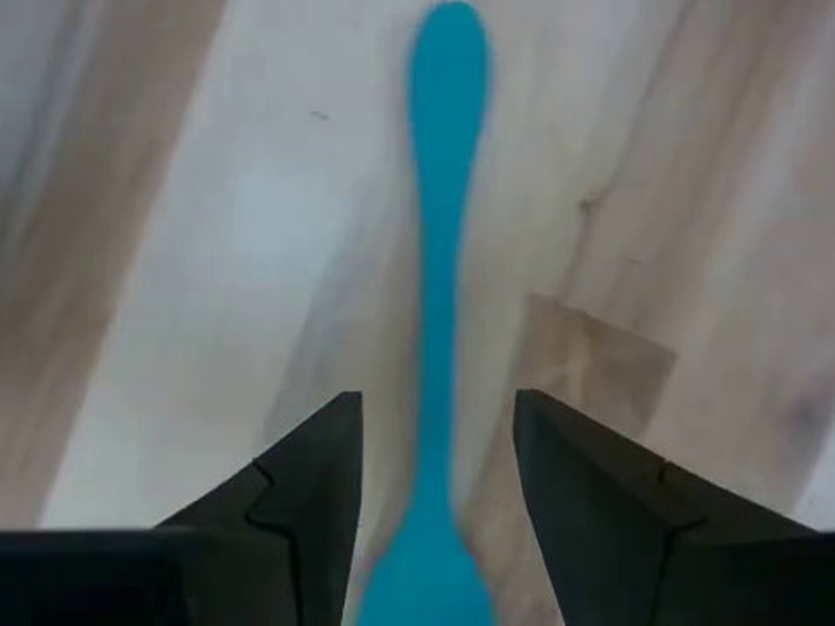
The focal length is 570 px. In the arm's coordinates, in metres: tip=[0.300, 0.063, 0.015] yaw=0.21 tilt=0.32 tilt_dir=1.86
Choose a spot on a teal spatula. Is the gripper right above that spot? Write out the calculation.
Teal spatula: at (440, 313)
Going straight down, the gripper lands at: (440, 393)
Error right in the picture: about 0.000 m
Error up in the picture: about 0.019 m
Picture right, in the arm's axes = (cos(yaw), sin(yaw)) = (cos(0.21), sin(0.21)) = (0.978, 0.208)
Picture up, in the arm's axes = (-sin(yaw), cos(yaw)) = (-0.208, 0.978)
Move = error right * picture right + error up * picture up = 0.000 * (0.978, 0.208) + 0.019 * (-0.208, 0.978) = (-0.004, 0.019) m
New position = tip + move = (0.300, 0.063) + (-0.004, 0.019) = (0.296, 0.082) m
Length of the move = sqrt((-0.004)^2 + 0.019^2) = 0.019 m
Lined up (within 0.02 m)? 0.019 < 0.02, so yes
